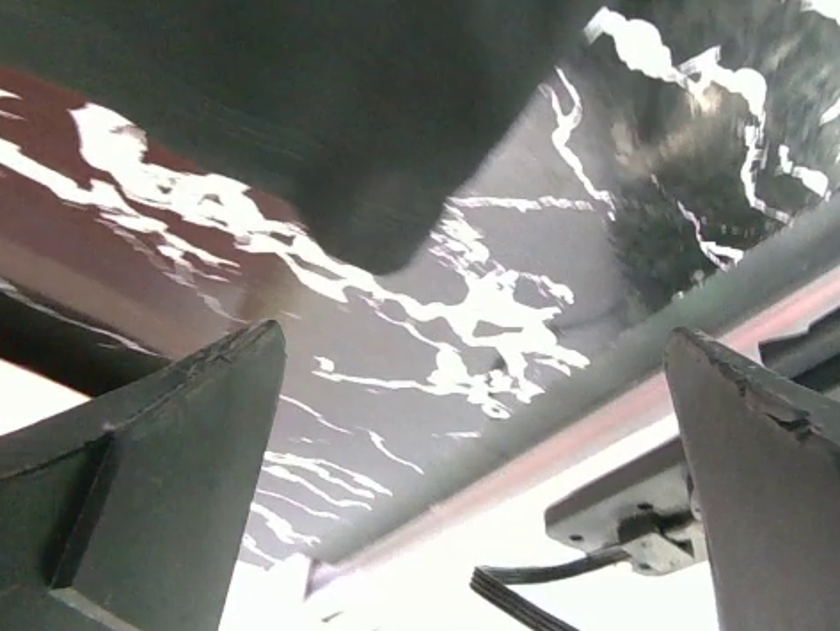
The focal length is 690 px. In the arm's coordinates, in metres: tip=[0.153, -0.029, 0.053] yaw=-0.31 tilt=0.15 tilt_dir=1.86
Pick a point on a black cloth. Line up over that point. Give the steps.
Black cloth: at (325, 2)
Where the gripper would land: (492, 209)
Offset right in the picture ≈ -0.036 m
Offset up in the picture ≈ 0.055 m
Picture right, in the arm's axes = (cos(yaw), sin(yaw)) = (cos(-0.31), sin(-0.31)) = (0.952, -0.305)
Picture up, in the arm's axes = (-sin(yaw), cos(yaw)) = (0.305, 0.952)
Move = offset right · picture right + offset up · picture up = -0.036 · (0.952, -0.305) + 0.055 · (0.305, 0.952) = (-0.017, 0.063) m
Goal = tip + move = (0.153, -0.029) + (-0.017, 0.063) = (0.136, 0.034) m
Length of the move = √((-0.017)² + 0.063²) = 0.065 m
Lined up already (within 0.02 m)? 0.065 ≥ 0.02, so no
